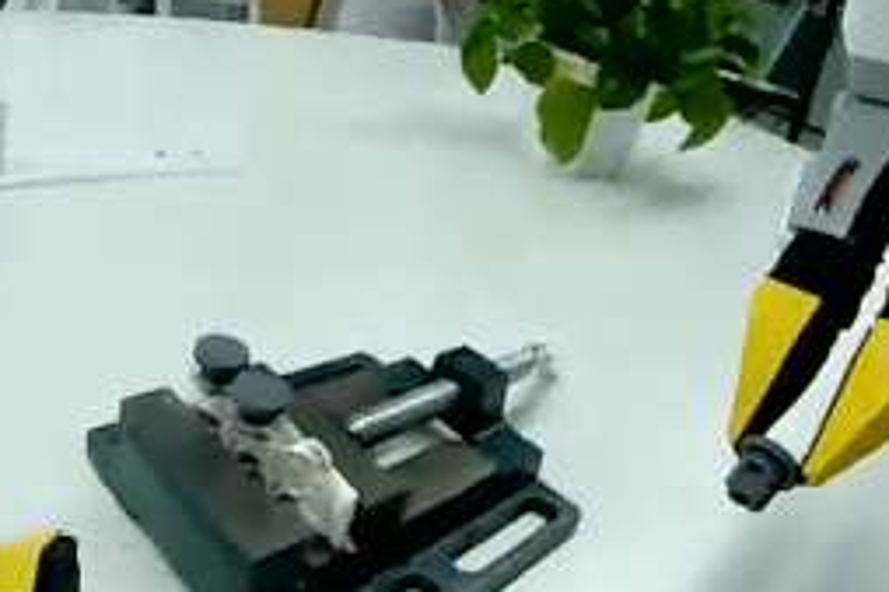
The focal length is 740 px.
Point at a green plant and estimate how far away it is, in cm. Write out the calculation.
Pixel: (652, 15)
Edge pixels: (478, 17), (726, 76)
Size in pixels = sqrt((726 - 478)**2 + (76 - 17)**2) = 255 px
True size ~ 28.5 cm
Distance = focal length * true size / size in pixels = 740 * 28.5 / 255 = 82.7 cm
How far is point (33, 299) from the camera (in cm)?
31.3
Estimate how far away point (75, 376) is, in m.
0.276
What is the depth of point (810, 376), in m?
0.191
